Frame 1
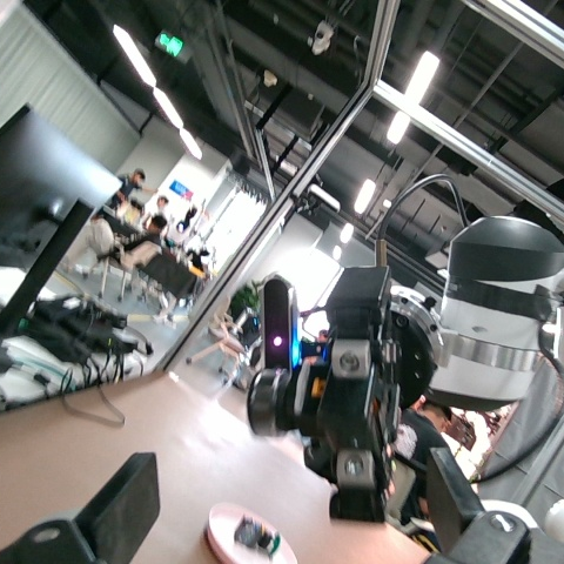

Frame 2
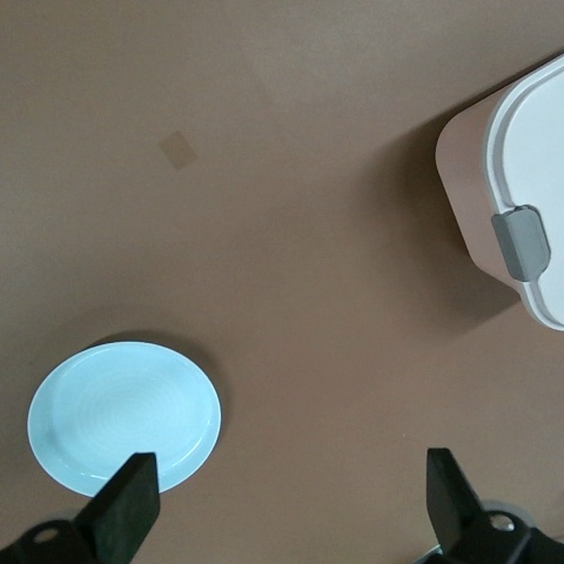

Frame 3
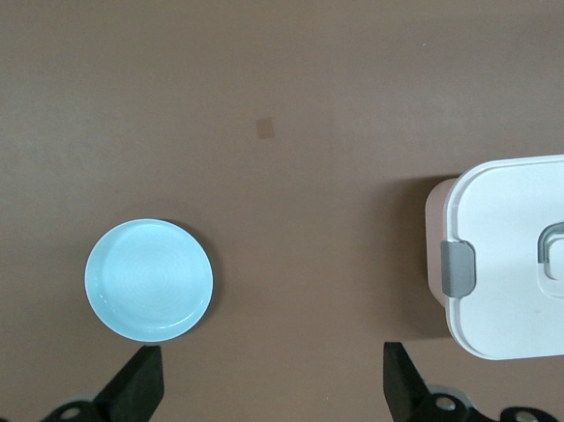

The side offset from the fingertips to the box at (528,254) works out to 10.7 inches right.
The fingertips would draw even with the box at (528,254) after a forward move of 10.2 inches.
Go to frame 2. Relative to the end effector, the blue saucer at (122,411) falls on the left.
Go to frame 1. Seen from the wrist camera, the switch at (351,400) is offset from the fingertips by 1.0 inches right.
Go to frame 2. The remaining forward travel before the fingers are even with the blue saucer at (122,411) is 12.2 inches.
